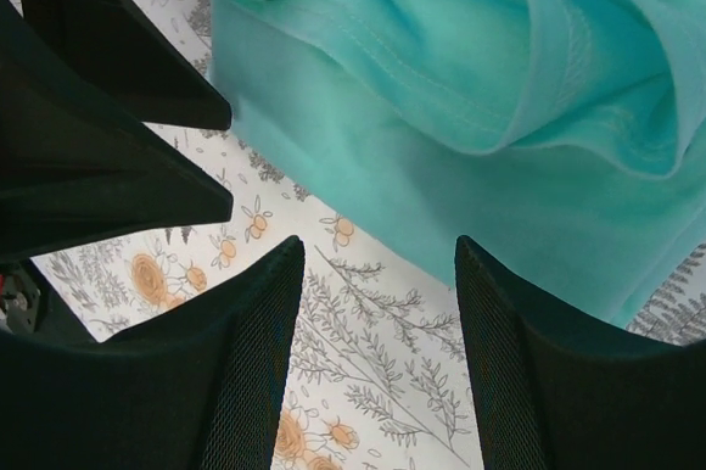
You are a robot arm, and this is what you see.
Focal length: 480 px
Question: How far must I push the gripper forward so the fingertips line up with the cloth seen at <384, 4>?
Answer: approximately 8 centimeters

